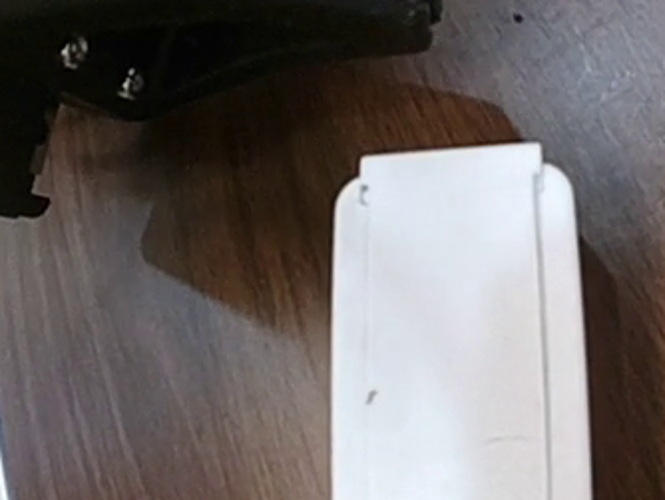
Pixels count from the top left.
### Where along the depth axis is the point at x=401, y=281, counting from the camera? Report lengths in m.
It's roughly 0.092 meters from the lens.

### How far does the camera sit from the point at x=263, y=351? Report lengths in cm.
13.8 centimeters from the camera.

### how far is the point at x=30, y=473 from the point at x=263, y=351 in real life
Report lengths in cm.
About 9.6 centimeters apart.

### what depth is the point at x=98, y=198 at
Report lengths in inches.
It's about 7.4 inches away.

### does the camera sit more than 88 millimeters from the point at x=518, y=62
yes

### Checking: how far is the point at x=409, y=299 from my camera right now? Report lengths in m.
0.091 meters, roughly.

